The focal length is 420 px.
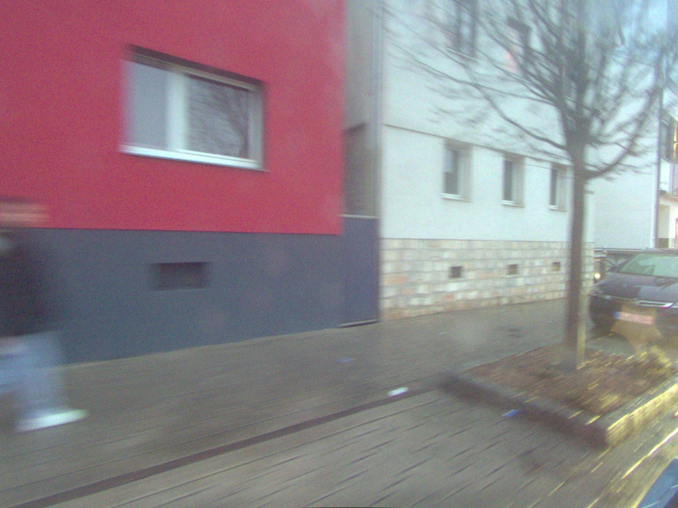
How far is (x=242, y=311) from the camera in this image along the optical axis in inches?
229

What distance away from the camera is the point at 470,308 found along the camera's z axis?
8758mm

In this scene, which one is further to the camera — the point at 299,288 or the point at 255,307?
the point at 299,288

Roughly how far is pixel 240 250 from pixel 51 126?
8.00 feet

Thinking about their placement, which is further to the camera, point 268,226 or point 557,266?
point 557,266

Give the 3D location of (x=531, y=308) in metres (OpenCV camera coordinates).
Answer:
(4.14, 1.13, 8.96)

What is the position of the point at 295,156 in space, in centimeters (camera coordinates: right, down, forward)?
(-65, -139, 622)

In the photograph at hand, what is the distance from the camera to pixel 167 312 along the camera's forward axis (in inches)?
205

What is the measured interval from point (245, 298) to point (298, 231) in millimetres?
1239

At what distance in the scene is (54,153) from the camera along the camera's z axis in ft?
14.5

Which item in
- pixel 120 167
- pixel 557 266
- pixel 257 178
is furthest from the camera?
pixel 557 266

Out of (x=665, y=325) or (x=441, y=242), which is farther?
(x=441, y=242)

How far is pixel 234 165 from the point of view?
5653 mm

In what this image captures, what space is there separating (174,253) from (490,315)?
6088 mm

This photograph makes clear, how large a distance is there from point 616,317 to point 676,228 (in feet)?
44.0

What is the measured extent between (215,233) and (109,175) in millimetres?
1357

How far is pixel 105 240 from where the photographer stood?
475 cm

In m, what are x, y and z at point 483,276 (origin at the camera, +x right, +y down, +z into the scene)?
(3.10, 0.47, 8.96)

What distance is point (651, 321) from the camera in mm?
6318

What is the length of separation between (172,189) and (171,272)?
40.0 inches

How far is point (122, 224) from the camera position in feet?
15.9

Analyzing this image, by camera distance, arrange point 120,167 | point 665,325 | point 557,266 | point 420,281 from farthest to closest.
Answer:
point 557,266
point 420,281
point 665,325
point 120,167

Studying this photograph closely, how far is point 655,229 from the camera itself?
1453 centimetres
